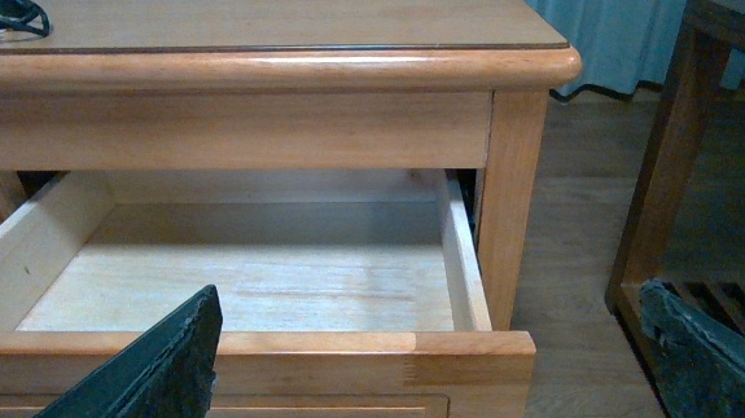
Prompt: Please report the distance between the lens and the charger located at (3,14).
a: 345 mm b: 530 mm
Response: a

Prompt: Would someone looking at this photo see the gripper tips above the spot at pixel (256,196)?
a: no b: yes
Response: a

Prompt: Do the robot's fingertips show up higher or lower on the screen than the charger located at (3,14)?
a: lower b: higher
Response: a

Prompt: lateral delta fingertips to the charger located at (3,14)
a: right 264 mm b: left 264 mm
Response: b

